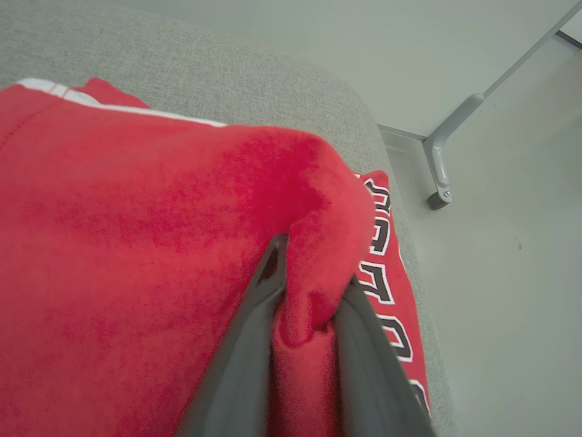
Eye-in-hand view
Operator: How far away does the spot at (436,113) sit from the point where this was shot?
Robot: 31.6 in
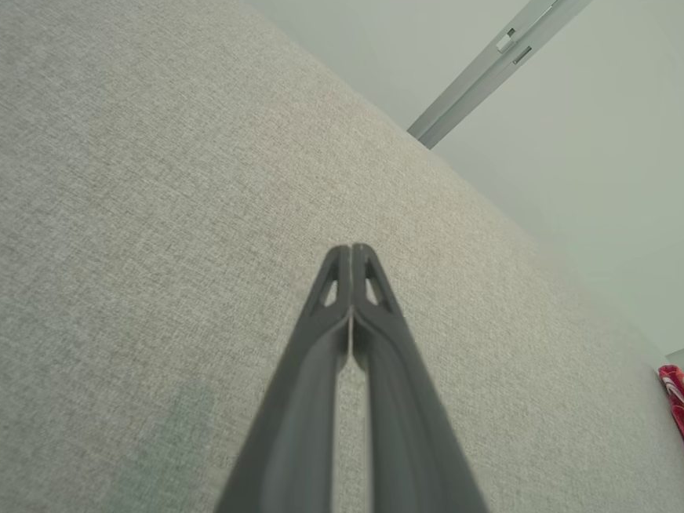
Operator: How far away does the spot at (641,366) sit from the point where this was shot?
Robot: 18.2 in
